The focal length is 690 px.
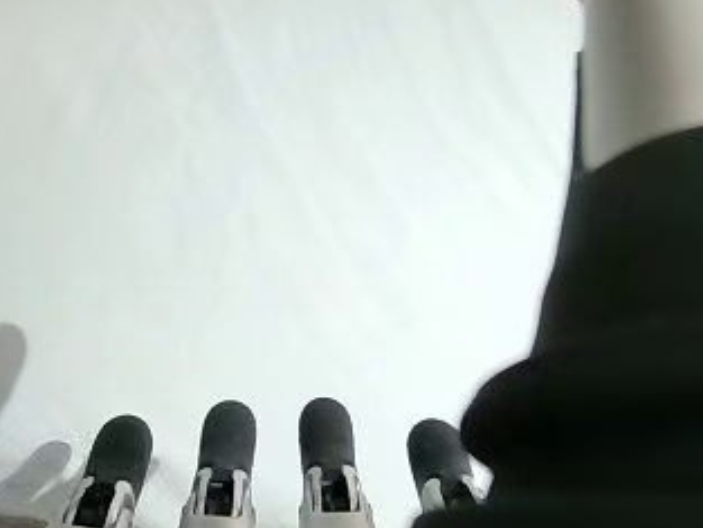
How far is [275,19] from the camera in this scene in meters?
0.456

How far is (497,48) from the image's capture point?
64.0 cm

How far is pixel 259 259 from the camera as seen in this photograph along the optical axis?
33.7cm

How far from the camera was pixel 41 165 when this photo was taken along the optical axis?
11.76 inches

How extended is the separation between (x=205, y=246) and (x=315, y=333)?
0.068 metres

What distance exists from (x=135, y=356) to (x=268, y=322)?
67mm

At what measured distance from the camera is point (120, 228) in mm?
303

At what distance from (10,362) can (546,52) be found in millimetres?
586

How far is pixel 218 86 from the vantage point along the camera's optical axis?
0.387 meters

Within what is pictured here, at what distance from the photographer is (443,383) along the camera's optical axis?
0.370m

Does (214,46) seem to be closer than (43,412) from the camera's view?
No

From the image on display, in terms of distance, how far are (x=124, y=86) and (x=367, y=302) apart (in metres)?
0.169

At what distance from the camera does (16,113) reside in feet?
1.005

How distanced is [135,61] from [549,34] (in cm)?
47.4

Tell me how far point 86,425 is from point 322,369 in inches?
4.41

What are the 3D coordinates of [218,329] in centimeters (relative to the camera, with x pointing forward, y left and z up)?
(30.3, 5.8, -2.9)

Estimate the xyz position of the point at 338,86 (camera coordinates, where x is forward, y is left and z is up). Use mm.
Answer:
(460, 8, 118)

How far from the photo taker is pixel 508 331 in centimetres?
43.1

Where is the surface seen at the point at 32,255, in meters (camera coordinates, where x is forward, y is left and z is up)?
(0.276, 0.133, 0.004)
